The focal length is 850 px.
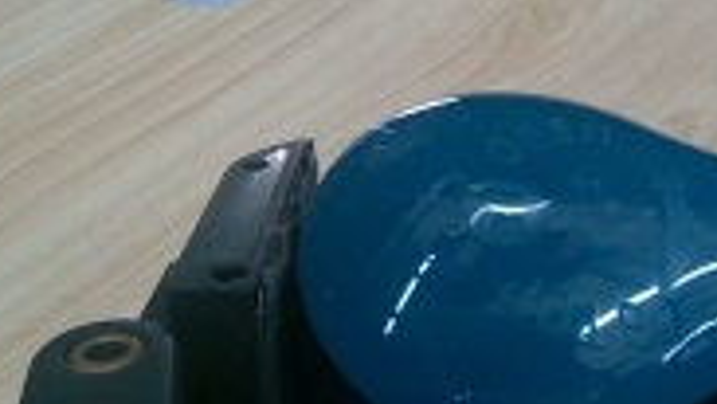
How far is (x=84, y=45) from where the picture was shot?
0.296 m

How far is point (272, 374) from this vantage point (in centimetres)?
7.7

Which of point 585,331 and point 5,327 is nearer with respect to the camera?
point 585,331

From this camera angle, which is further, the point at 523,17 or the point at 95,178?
the point at 523,17

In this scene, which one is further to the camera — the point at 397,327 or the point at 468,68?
the point at 468,68

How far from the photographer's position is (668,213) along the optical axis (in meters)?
0.072

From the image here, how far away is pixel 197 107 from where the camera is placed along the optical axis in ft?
0.902

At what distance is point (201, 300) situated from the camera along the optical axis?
0.075 metres

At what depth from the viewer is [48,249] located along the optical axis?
0.250m

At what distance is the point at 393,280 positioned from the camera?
69 mm

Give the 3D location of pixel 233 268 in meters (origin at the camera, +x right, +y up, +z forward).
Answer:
(-0.011, -0.006, 0.078)

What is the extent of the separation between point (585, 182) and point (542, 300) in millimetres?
12

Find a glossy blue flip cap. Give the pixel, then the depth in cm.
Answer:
(581, 241), 7.0 cm

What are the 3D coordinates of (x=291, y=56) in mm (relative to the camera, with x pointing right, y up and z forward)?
(-22, 48, 285)

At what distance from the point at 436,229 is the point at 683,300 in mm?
21

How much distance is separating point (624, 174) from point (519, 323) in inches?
0.69

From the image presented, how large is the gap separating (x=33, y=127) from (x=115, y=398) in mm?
229

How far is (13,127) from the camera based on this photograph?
0.277 metres
